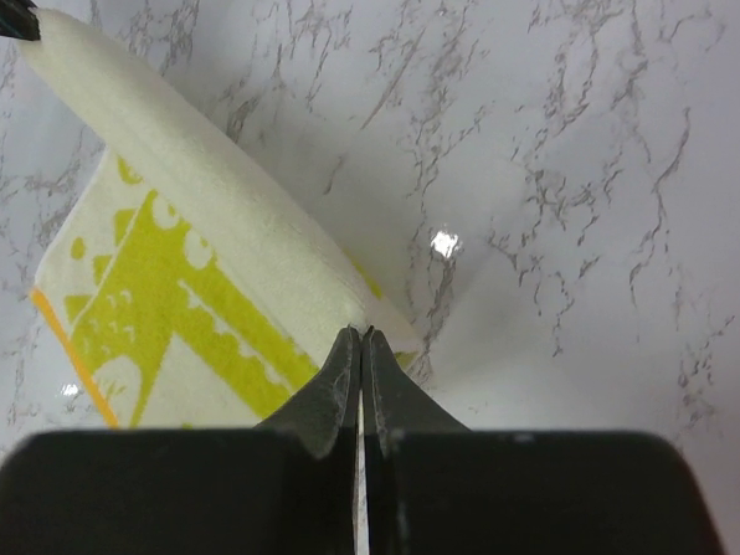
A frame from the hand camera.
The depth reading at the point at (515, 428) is eight inches.
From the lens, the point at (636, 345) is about seven inches away.
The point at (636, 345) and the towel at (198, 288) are eight inches apart.
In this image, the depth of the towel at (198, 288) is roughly eleven inches.
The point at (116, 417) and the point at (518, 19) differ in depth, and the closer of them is the point at (518, 19).
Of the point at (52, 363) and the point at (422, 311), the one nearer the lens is the point at (422, 311).
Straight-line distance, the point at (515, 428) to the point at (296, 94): seven inches.
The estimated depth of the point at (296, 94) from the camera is ten inches.
